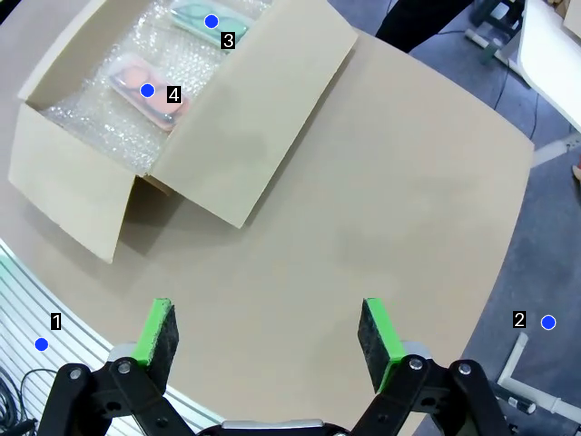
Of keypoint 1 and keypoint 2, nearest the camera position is keypoint 1.
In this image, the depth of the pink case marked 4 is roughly 43cm.
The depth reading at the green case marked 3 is 43cm.
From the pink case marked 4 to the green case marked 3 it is 14cm.
